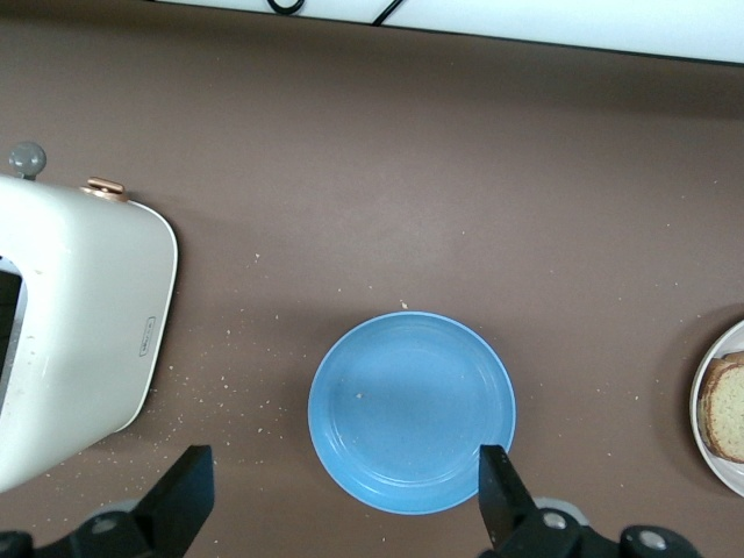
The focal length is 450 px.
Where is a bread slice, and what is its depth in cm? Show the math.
Pixel: (722, 395)
Opposite edges: (721, 359), (721, 457)
Apparent size = 457 - 359 = 98 px
True size ~ 9.4 cm
Distance from the camera = focal length * true size / apparent size = 450 * 9.4 / 98 = 43.2 cm
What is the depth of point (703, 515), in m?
0.46
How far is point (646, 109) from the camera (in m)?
0.44
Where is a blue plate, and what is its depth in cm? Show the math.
Pixel: (409, 392)
Opposite edges: (350, 492), (470, 330)
Apparent size = sqrt((470 - 350)**2 + (492 - 330)**2) = 202 px
True size ~ 19.6 cm
Distance from the camera = focal length * true size / apparent size = 450 * 19.6 / 202 = 43.7 cm
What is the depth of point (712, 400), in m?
0.42
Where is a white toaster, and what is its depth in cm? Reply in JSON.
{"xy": [88, 256], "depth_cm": 31.1}
